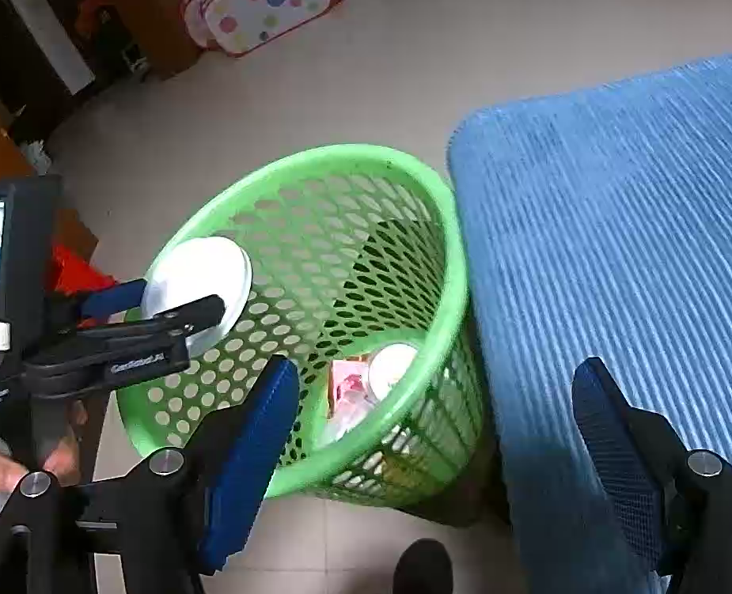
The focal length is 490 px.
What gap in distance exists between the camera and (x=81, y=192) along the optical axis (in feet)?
7.455

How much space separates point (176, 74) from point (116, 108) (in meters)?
0.533

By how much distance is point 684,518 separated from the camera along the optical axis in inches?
2.38

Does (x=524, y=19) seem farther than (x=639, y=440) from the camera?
Yes

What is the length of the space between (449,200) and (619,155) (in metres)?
0.101

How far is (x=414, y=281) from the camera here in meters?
0.433

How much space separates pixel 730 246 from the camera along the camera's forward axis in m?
0.166

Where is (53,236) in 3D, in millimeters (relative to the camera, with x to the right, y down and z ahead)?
(-144, -23, 189)

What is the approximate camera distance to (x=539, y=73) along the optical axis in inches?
55.10

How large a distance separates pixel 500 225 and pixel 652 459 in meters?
0.168

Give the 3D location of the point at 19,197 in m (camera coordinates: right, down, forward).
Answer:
(-0.155, -0.037, 0.172)

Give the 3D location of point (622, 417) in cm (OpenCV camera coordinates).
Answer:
(4.9, 2.5, 8.4)

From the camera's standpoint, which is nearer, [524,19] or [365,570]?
[365,570]

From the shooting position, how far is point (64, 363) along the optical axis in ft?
0.610

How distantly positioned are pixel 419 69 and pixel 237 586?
1717mm

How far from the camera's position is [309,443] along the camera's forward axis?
19.77 inches

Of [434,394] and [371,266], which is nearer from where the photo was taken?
[434,394]

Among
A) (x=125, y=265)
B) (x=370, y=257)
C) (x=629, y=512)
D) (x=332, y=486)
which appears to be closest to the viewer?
(x=629, y=512)

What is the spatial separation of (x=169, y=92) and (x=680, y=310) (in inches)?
121.31

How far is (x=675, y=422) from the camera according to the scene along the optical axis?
14.4 cm

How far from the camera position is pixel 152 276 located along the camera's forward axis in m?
0.334

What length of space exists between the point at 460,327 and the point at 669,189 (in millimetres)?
126

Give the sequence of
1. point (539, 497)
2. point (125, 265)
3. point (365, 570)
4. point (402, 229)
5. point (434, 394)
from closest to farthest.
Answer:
point (539, 497)
point (434, 394)
point (402, 229)
point (365, 570)
point (125, 265)
